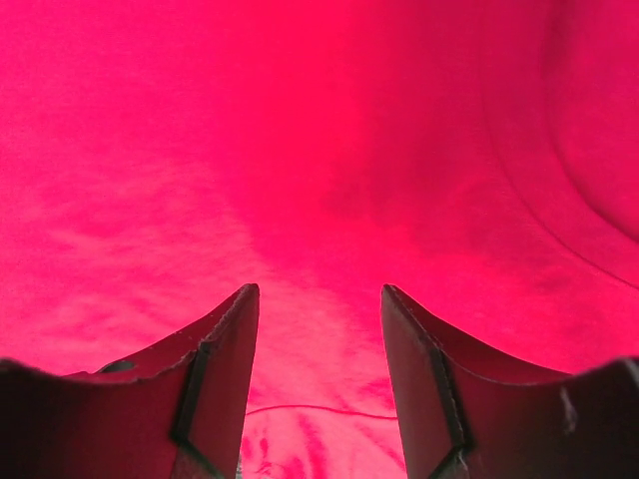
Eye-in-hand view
the spot at (150, 41) camera range = 5.6 inches
the spot at (66, 33) camera range = 5.8 inches
the spot at (296, 154) camera range = 6.0 inches
